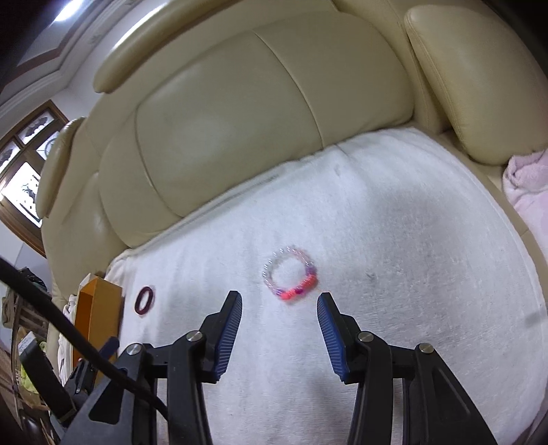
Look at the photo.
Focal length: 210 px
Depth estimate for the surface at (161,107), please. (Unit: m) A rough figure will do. 0.27 m from the camera.
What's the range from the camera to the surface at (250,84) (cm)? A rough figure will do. Maybe 24 cm.
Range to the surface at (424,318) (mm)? The depth is 120 mm.
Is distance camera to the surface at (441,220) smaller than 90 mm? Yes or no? No
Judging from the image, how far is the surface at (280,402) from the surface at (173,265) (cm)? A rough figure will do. roughly 24 cm
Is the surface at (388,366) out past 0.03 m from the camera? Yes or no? Yes
